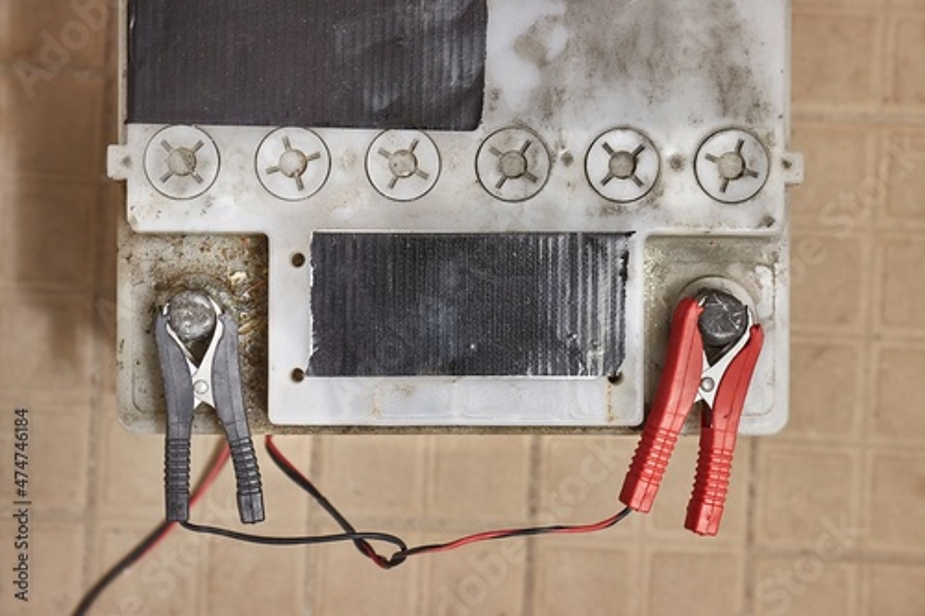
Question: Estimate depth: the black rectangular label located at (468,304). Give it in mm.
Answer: 425mm

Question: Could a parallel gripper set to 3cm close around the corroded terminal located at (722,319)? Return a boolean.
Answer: true

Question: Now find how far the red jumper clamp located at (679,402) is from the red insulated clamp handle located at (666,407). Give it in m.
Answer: 0.004m

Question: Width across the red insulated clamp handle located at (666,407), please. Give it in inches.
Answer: 0.4in

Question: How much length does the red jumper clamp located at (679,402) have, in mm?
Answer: 65mm

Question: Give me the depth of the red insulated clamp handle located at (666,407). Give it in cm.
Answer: 41.6cm

